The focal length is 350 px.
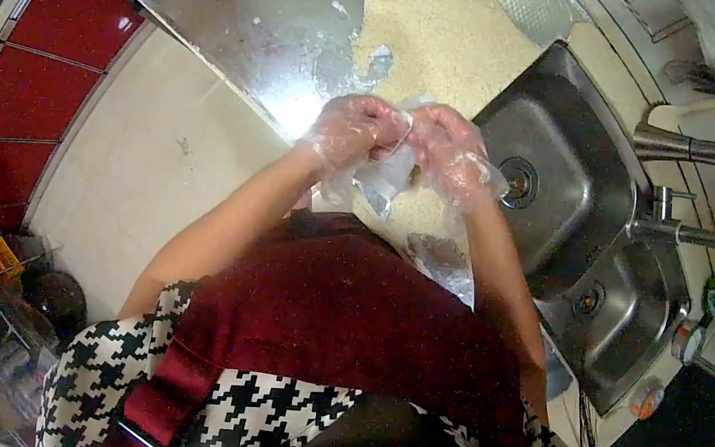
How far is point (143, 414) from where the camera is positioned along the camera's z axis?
5.29 inches

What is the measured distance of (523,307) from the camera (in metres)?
0.34

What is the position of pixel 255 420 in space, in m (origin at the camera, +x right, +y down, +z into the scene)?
(-0.053, 0.104, 0.159)

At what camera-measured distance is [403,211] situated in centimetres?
51.7

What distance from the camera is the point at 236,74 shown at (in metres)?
0.49

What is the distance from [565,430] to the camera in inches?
22.65

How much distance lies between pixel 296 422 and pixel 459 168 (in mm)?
257

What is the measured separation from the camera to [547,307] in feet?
1.91

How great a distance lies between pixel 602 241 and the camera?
28.10 inches

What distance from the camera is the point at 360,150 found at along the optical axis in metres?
0.33

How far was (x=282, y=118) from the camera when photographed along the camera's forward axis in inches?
19.80

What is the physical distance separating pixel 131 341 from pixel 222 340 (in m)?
0.07

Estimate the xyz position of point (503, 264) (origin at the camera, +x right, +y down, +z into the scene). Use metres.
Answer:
(0.147, 0.040, 0.333)

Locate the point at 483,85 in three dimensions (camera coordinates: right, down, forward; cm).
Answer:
(19.7, -21.4, 49.4)
